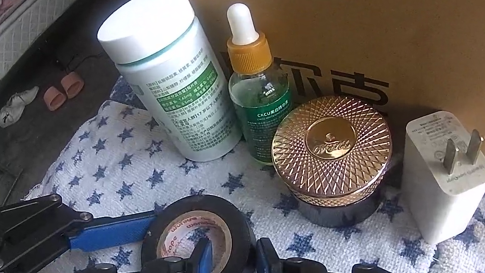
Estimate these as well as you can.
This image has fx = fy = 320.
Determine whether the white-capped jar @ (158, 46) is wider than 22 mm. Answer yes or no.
Yes
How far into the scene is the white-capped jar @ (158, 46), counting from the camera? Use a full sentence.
The white-capped jar @ (158, 46) appears at a camera distance of 140 mm.
